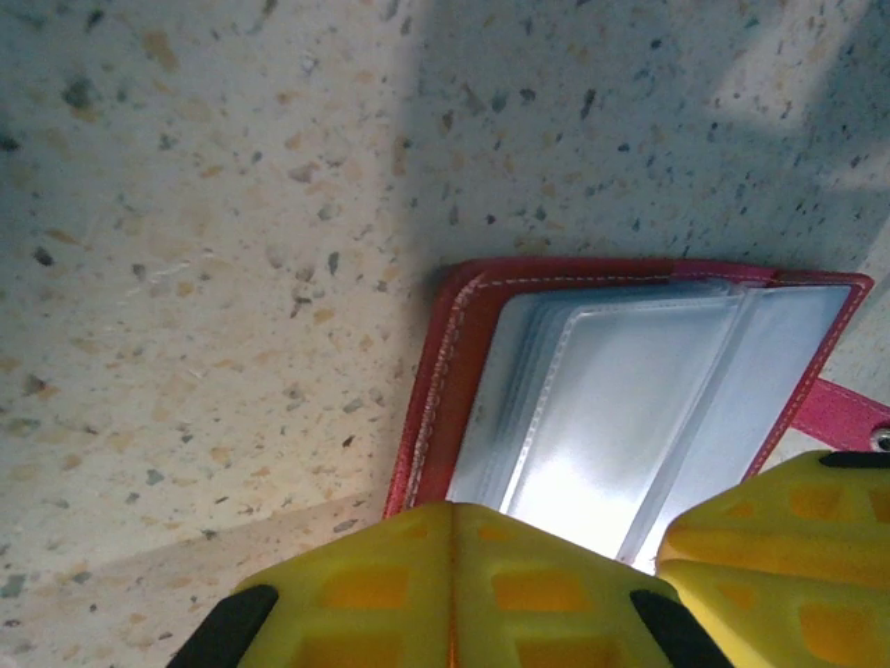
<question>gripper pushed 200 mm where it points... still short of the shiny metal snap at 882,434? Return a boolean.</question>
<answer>false</answer>
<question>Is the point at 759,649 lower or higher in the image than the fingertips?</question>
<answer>lower</answer>
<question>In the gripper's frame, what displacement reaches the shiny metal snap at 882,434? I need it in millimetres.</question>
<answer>right by 144 mm, down by 40 mm and forward by 80 mm</answer>
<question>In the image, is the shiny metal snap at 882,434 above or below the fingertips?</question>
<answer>above</answer>
